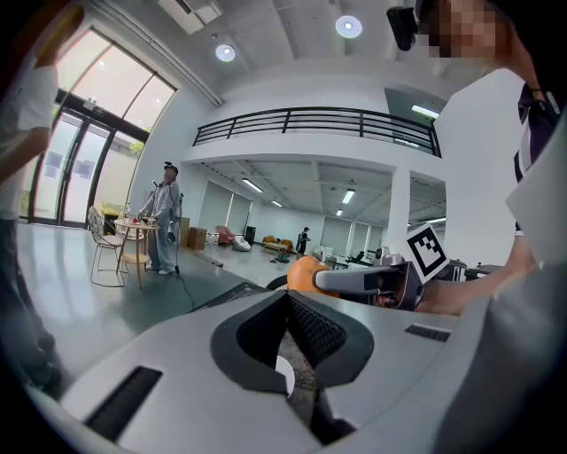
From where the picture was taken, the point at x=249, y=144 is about 2.40 m away.
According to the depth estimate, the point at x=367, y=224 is 5.09 m from the camera.
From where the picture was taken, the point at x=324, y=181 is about 3.47 m away.
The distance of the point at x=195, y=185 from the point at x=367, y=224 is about 6.66 m.
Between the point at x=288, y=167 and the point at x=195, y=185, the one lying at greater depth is the point at x=195, y=185.
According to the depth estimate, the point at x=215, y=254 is 3.93 m from the camera.
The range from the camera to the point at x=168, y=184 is 1.39 m.
